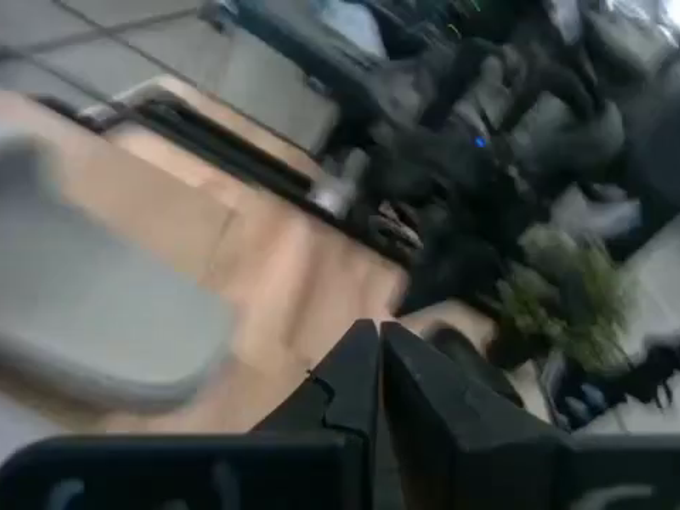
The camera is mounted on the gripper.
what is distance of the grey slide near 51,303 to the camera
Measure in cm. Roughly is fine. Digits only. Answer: 24
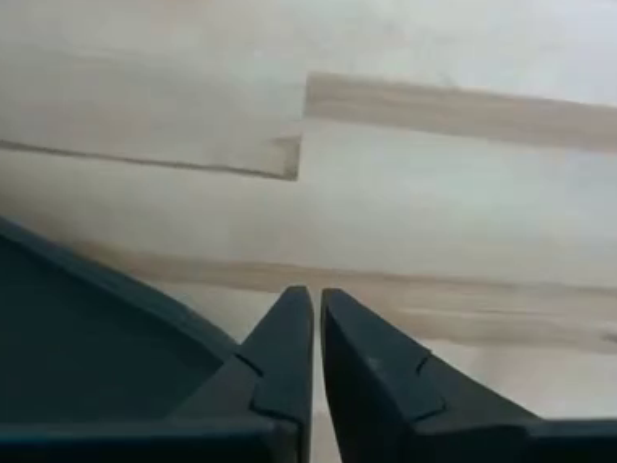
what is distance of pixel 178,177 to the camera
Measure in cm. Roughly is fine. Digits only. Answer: 20
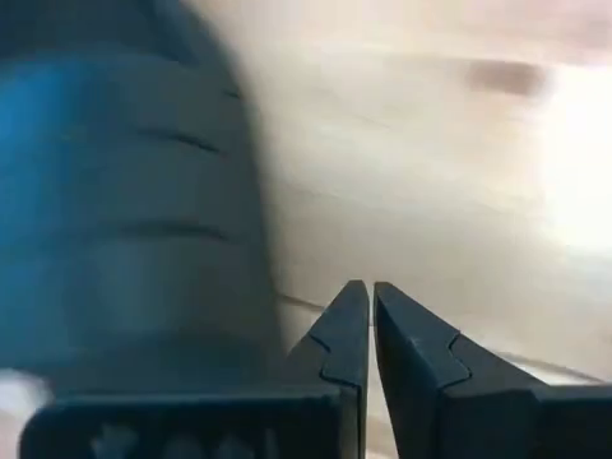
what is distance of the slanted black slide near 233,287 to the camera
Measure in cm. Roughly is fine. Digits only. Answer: 15
